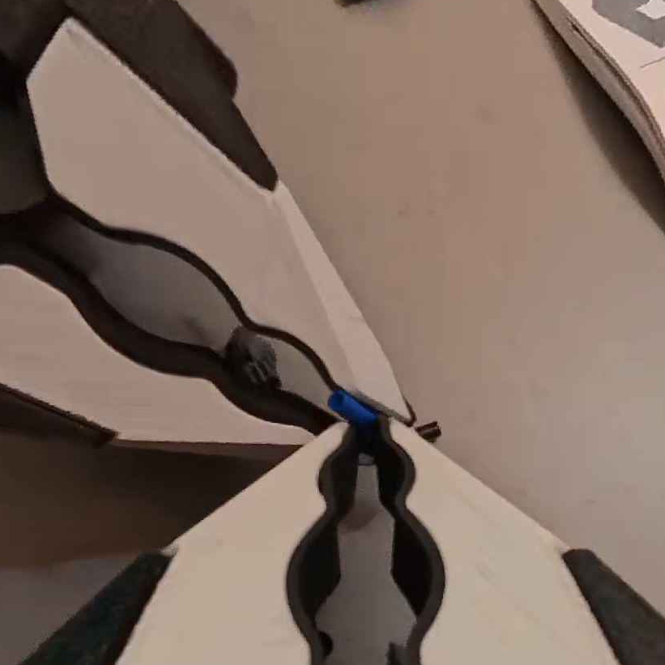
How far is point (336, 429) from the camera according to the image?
127 mm

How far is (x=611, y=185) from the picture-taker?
0.24 meters

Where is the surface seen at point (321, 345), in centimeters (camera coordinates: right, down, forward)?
(-0.2, 0.4, 14.4)

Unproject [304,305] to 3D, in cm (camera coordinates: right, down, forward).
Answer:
(-0.5, -0.4, 14.1)

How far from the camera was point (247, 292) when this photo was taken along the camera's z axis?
13.8 cm

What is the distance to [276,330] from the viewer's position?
0.14 meters

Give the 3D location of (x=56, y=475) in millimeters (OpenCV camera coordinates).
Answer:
(-83, 44, 197)

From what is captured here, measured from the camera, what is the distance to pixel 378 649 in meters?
0.17

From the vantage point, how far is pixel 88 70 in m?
0.12

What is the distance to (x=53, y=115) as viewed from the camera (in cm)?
12.3

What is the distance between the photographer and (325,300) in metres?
0.14

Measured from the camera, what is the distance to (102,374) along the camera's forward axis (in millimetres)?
136
